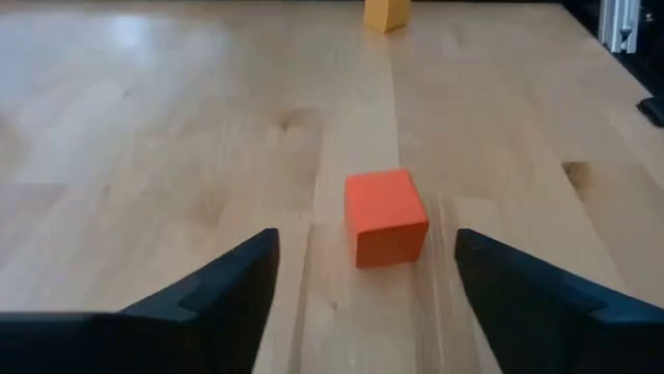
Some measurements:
Operator: quick check: the orange cube @ (386,214) left or right of the tool tip
Answer in a sentence.
Robot: The orange cube @ (386,214) lies to the gripper's right.
